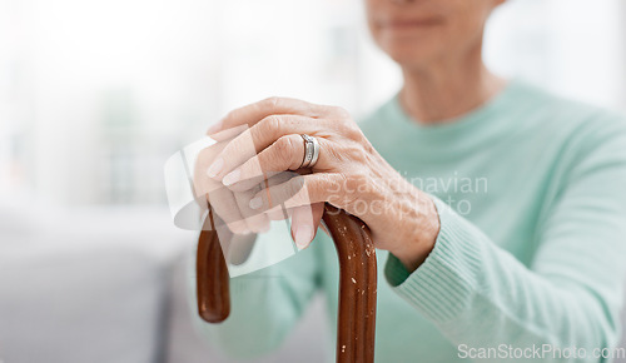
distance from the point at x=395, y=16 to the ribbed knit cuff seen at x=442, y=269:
9 inches
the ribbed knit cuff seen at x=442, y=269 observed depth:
21 inches
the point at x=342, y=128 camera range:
19 inches
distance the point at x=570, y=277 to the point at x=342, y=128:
10 inches
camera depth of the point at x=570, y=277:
24 inches
